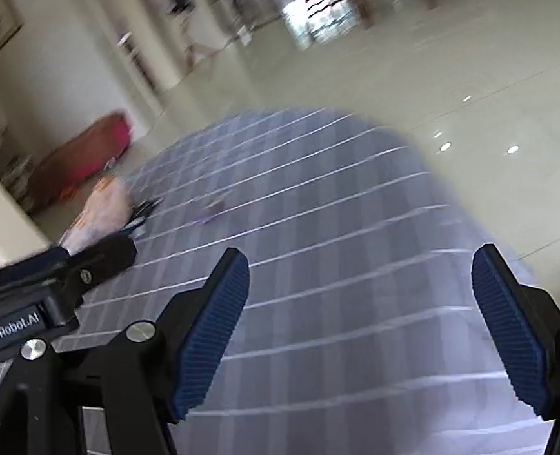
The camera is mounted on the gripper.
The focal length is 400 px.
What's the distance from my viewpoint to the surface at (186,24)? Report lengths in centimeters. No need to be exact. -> Its depth is about 399 centimeters.
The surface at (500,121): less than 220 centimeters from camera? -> yes
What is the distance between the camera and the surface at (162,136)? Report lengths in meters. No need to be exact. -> The camera is 2.99 meters from the surface at (162,136).
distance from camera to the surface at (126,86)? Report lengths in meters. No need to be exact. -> Somewhere near 3.03 meters.
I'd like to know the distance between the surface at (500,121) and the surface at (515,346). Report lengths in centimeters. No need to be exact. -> My estimate is 142 centimeters.
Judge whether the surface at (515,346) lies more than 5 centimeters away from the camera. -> yes
